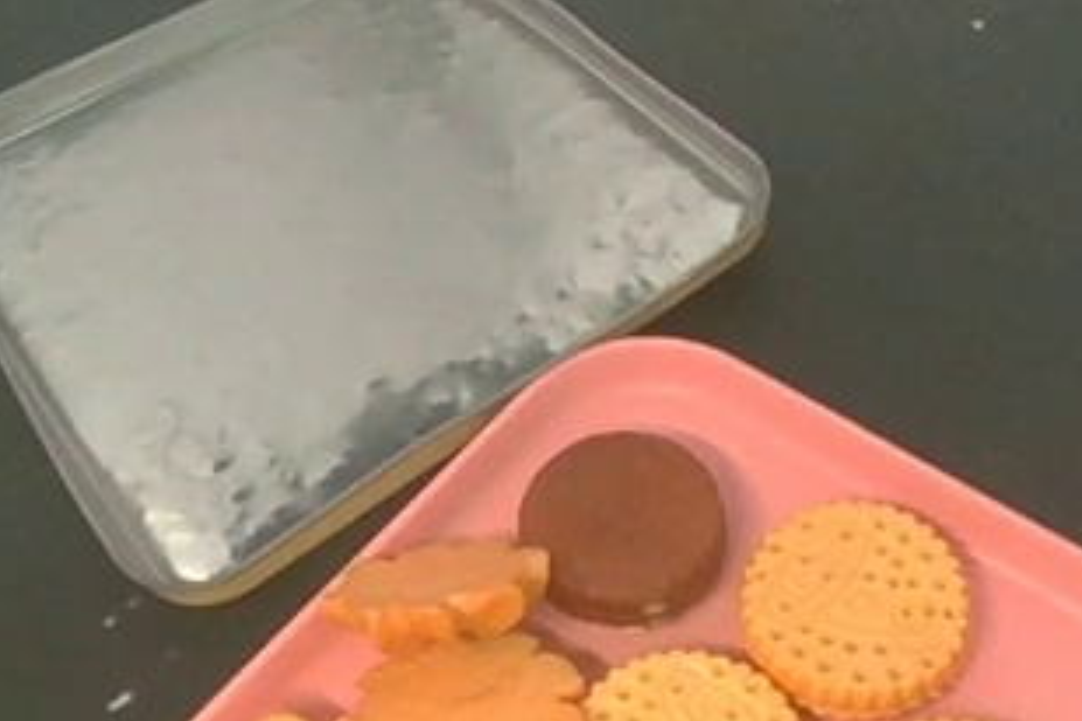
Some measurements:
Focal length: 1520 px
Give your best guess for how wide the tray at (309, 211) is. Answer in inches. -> 7.3 in
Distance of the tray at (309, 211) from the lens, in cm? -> 41.0 cm
